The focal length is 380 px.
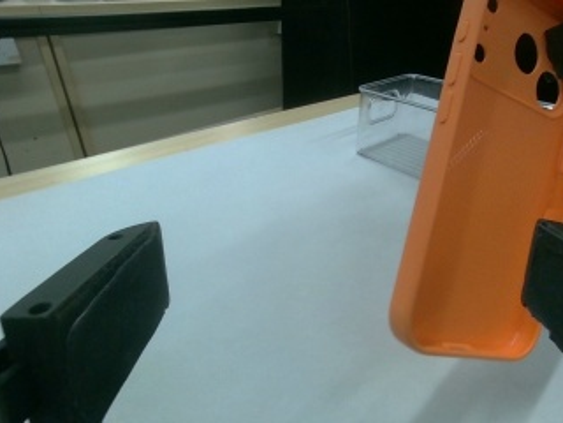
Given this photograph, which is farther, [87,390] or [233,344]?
[233,344]

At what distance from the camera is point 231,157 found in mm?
418

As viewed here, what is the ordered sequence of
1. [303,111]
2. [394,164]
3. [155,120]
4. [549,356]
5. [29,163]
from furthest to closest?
[155,120]
[29,163]
[303,111]
[394,164]
[549,356]

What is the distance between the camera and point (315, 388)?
187 millimetres

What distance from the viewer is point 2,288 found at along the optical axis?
25.4 centimetres

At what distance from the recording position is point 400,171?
386mm

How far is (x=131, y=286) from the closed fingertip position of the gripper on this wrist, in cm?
5.9

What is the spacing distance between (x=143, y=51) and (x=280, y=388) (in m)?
1.493

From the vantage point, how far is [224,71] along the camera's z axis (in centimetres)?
166.3

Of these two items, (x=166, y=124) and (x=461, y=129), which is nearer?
(x=461, y=129)

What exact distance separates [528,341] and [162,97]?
1.585 m

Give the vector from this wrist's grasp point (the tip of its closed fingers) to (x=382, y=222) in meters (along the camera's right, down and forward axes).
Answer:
(0.066, 0.002, 0.196)

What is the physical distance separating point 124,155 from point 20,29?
0.645m

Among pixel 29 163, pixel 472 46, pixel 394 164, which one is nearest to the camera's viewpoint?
pixel 472 46

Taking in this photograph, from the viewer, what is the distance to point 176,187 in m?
0.364

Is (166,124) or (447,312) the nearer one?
(447,312)

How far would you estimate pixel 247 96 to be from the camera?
70.46 inches

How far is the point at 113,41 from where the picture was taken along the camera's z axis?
1354 millimetres

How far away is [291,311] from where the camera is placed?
0.231 meters

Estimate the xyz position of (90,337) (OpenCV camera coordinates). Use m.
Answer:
(-0.032, 0.021, 0.066)

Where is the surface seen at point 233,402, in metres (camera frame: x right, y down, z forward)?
(-0.023, 0.091, 0.183)

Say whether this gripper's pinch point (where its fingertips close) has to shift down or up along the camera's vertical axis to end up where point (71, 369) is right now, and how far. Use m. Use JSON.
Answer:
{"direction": "down", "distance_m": 0.017}

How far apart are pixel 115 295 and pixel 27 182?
0.423m

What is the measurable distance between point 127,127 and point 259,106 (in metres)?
0.626

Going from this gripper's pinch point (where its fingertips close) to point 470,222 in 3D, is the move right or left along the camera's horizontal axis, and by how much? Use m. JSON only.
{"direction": "right", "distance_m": 0.059}

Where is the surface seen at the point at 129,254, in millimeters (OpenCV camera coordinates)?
(-30, 9, 79)

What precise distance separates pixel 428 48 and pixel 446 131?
121.4 centimetres
